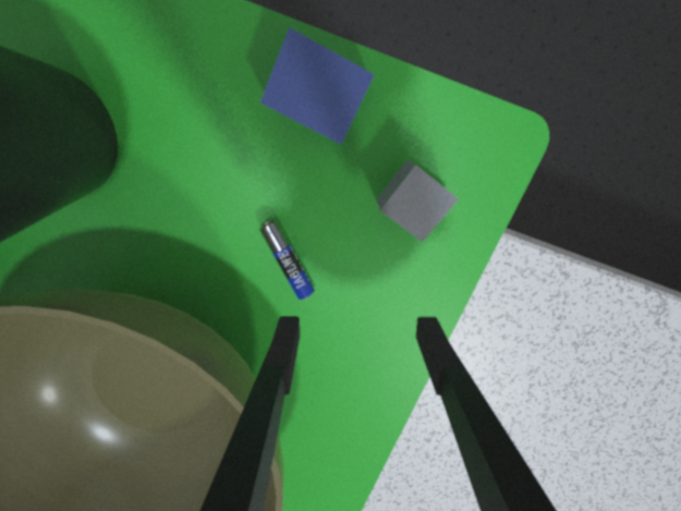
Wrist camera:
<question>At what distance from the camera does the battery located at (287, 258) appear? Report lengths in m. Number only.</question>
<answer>0.193</answer>
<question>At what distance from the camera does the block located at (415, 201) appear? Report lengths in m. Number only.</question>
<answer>0.167</answer>
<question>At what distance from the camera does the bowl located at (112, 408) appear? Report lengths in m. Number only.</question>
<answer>0.235</answer>
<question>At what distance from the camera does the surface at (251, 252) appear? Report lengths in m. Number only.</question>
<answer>0.203</answer>
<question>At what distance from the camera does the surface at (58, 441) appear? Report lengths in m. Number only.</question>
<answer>0.226</answer>
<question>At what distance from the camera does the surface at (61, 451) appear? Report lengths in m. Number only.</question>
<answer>0.226</answer>
